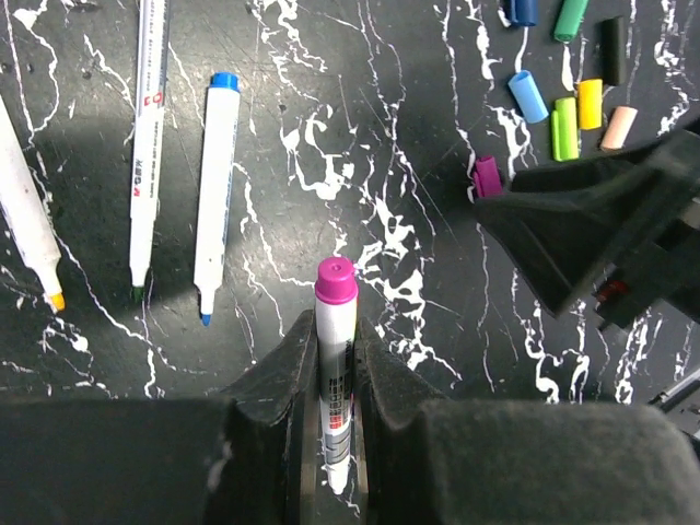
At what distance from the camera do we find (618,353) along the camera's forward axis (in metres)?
0.39

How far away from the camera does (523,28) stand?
0.820 feet

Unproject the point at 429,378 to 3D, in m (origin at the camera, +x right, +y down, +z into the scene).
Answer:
(0.058, 0.076, 0.286)

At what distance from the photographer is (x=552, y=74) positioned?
269 mm

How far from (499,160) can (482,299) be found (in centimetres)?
9.1

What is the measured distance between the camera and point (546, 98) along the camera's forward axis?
27.2cm

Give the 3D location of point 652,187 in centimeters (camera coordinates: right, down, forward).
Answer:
(11.0, -2.8, 15.1)

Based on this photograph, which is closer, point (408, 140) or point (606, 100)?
point (408, 140)

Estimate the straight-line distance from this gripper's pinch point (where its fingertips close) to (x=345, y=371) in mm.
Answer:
35

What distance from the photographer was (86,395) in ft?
0.62

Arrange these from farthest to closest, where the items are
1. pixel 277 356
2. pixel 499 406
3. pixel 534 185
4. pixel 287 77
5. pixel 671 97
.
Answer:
pixel 671 97 → pixel 534 185 → pixel 287 77 → pixel 277 356 → pixel 499 406

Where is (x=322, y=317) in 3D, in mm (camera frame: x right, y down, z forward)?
(-5, 13, 109)

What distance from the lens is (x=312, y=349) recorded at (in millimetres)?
103

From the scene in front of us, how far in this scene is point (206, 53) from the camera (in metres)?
0.18

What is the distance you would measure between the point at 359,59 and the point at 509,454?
212mm

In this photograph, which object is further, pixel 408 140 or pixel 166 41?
pixel 408 140

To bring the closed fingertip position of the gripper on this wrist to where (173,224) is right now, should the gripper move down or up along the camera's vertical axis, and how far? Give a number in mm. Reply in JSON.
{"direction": "up", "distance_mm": 37}

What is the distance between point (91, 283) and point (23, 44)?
0.301 feet

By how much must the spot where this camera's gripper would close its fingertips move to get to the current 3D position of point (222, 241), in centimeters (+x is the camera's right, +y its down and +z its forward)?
(-5.2, -3.0, 4.4)

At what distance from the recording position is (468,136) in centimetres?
25.1

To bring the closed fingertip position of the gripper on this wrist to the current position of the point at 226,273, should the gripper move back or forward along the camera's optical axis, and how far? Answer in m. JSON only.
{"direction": "forward", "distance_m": 0.057}

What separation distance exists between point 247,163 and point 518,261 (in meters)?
0.15

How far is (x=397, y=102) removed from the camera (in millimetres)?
225

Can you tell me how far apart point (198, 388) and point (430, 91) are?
19.8cm

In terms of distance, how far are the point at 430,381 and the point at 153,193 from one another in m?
0.21

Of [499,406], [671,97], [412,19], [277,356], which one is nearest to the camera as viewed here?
[499,406]

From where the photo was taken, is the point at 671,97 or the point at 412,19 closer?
the point at 412,19
